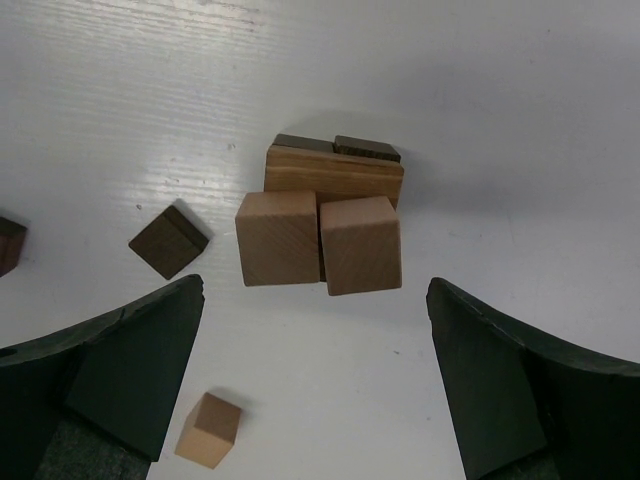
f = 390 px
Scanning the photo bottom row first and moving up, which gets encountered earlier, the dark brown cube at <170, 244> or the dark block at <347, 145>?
the dark brown cube

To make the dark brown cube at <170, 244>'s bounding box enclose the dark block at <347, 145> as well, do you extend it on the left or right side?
right

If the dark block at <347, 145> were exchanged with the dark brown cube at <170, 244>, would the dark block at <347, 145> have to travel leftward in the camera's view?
yes

